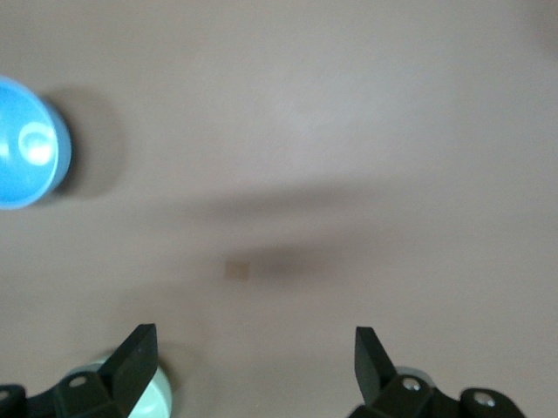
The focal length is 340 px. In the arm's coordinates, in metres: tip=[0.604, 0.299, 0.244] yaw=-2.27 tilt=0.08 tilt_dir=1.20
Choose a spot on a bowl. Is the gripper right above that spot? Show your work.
Bowl: pixel (36, 147)
Going straight down, the gripper lands at: (286, 230)
Offset right in the picture ≈ -0.298 m
Offset up in the picture ≈ 0.103 m
Picture right, in the arm's axes = (cos(yaw), sin(yaw)) = (cos(-2.27), sin(-2.27)) = (-0.644, -0.765)
Picture up, in the arm's axes = (-sin(yaw), cos(yaw)) = (0.765, -0.644)
Move = offset right × picture right + offset up × picture up = -0.298 × (-0.644, -0.765) + 0.103 × (0.765, -0.644) = (0.271, 0.162) m
Goal = tip + move = (0.604, 0.299) + (0.271, 0.162) = (0.875, 0.461) m
Distance to move = √(0.271² + 0.162²) = 0.316 m
Lined up (within 0.02 m)? 0.316 ≥ 0.02, so no
